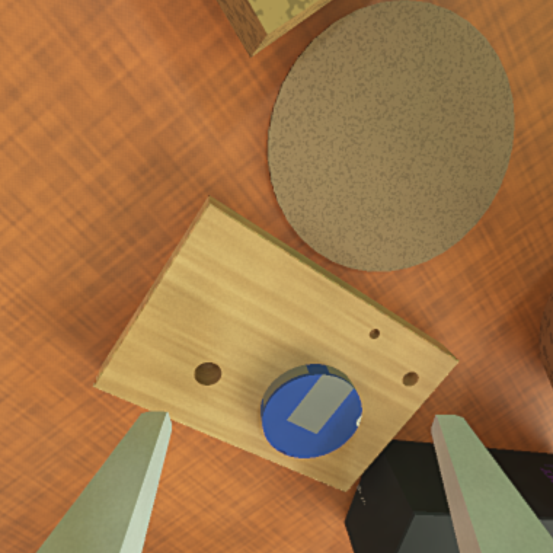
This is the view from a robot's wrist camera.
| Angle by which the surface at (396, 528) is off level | 89° |
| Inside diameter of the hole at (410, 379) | 0.3 in |
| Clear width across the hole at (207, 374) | 0.4 in |
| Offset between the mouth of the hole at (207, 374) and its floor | 0.5 in |
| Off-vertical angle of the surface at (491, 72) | 90° |
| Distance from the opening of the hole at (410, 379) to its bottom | 0.3 in |
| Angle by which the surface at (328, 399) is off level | 0° |
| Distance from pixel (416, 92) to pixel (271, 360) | 4.1 in |
